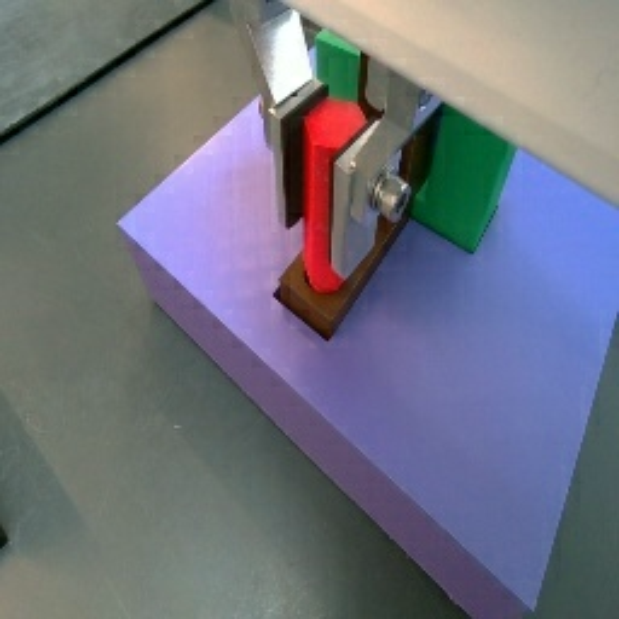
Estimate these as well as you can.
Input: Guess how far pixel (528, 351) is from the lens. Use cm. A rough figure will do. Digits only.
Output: 16
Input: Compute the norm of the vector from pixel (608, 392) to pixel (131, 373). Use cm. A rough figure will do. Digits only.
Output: 28
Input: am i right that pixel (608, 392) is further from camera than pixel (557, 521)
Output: Yes.
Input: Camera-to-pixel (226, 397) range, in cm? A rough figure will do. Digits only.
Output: 22
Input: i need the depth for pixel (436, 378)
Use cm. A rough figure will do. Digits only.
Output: 16
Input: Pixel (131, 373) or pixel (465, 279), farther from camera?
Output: pixel (131, 373)
